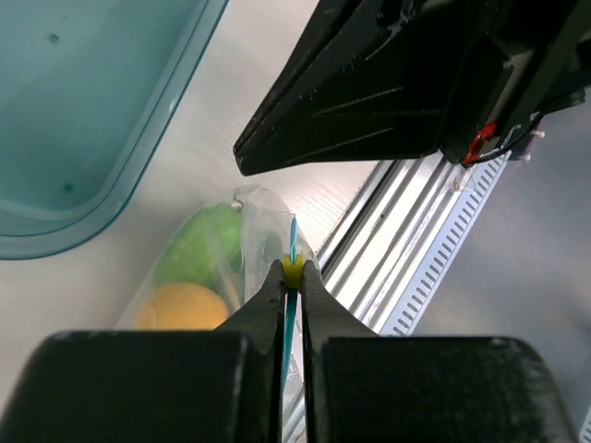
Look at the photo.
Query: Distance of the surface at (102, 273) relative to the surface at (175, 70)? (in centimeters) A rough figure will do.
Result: 19 centimeters.
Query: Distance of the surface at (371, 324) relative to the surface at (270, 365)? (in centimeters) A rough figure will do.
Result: 39 centimeters.
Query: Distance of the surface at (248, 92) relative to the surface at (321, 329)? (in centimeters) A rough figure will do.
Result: 34 centimeters.
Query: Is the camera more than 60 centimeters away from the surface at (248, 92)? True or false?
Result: False.
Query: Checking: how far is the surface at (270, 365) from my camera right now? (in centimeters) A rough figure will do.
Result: 5 centimeters.
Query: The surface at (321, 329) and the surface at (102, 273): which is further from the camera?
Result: The surface at (102, 273).
